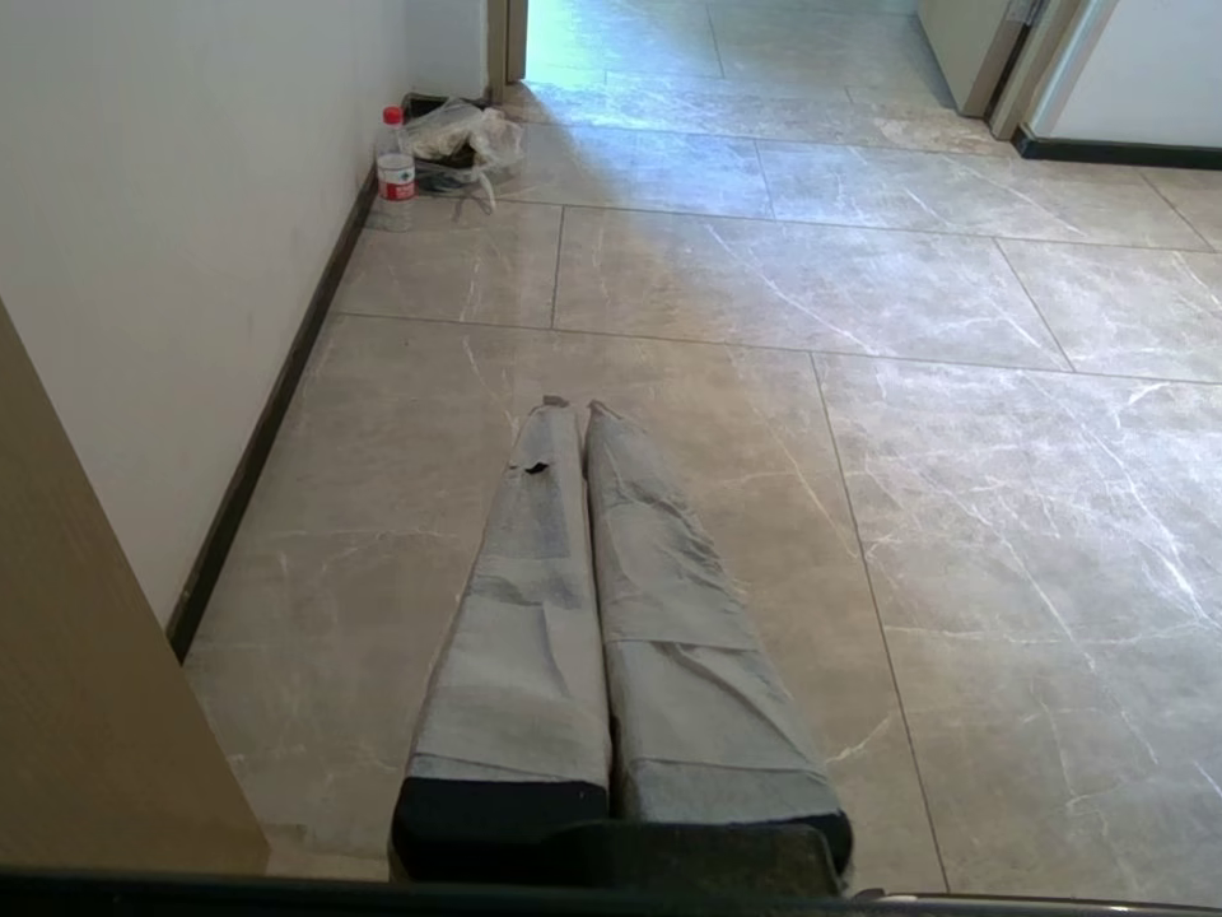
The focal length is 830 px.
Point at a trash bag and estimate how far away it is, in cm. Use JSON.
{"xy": [463, 135], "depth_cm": 157.1}
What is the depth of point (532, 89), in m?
1.989
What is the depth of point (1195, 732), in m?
0.838
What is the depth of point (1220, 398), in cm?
122.2
